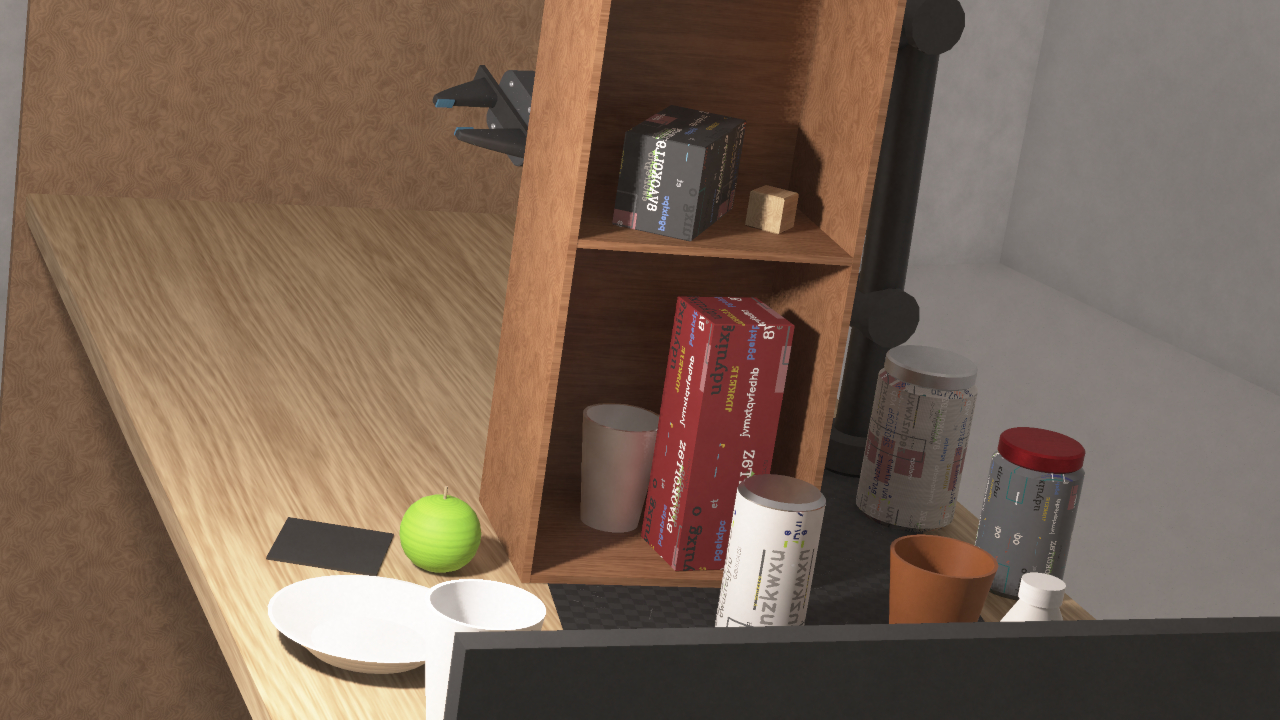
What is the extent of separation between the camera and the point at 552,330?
1920 millimetres

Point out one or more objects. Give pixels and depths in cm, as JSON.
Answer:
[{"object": "box", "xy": [678, 172], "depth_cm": 191.7}, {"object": "jar", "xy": [1030, 505], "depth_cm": 205.3}]

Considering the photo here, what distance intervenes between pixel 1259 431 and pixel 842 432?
12.000ft

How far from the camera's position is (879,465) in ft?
7.17

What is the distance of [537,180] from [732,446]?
10.10 inches

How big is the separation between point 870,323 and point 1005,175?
4601mm

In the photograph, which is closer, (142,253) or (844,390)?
(844,390)

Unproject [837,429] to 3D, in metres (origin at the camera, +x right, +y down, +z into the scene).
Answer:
(0.178, 0.063, 2.315)

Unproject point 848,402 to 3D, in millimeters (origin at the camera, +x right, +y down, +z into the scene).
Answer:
(187, 38, 2301)

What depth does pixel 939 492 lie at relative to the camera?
2.18 meters

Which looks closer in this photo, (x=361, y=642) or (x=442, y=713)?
(x=442, y=713)

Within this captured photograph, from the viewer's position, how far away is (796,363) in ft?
6.76

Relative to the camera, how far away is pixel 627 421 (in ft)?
6.91

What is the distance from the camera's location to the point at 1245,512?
522.2 cm

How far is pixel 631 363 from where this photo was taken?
6.941 feet

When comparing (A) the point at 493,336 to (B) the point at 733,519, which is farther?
(A) the point at 493,336

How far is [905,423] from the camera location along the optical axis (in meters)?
2.16

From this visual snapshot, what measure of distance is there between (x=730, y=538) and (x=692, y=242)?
224 millimetres
